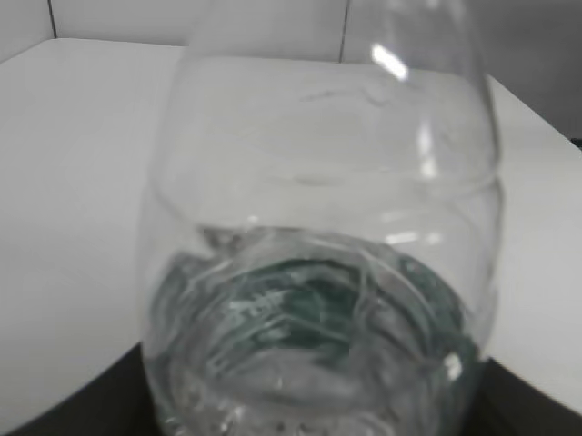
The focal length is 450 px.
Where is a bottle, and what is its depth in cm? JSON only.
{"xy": [287, 181], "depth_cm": 33.8}
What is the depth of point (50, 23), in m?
0.647
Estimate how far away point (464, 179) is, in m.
0.363
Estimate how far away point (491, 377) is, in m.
0.082
